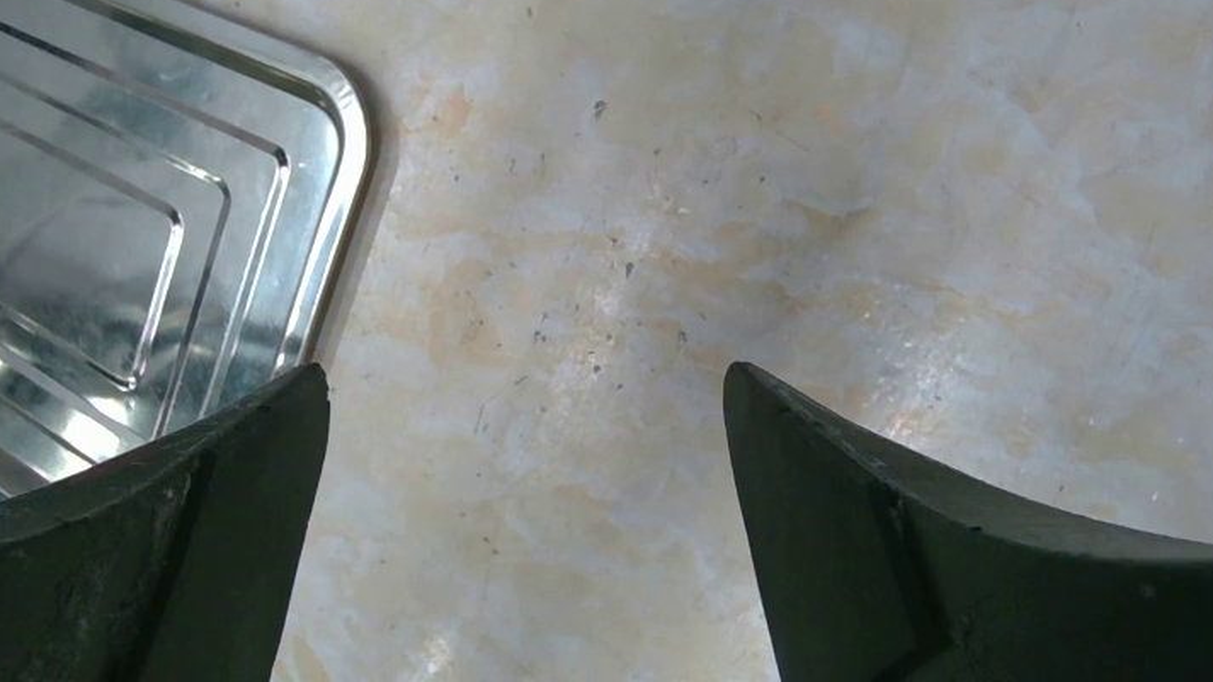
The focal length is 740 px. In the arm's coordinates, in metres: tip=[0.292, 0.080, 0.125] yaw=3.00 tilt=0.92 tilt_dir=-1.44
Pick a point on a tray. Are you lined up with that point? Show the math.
Tray: pixel (101, 150)
Spot straight below the gripper: (638, 338)
Gap right in the picture ~ -0.250 m
Gap up in the picture ~ 0.079 m
Picture right, in the arm's axes = (cos(yaw), sin(yaw)) = (cos(3.00), sin(3.00)) = (-0.990, 0.141)
Picture up, in the arm's axes = (-sin(yaw), cos(yaw)) = (-0.141, -0.990)
Move = gap right * picture right + gap up * picture up = -0.250 * (-0.990, 0.141) + 0.079 * (-0.141, -0.990) = (0.236, -0.113) m
Target = tip + move = (0.292, 0.080) + (0.236, -0.113) = (0.528, -0.033) m
Distance to move = sqrt(0.236**2 + (-0.113)**2) = 0.262 m
Lined up (within 0.02 m)? 0.262 >= 0.02, so no
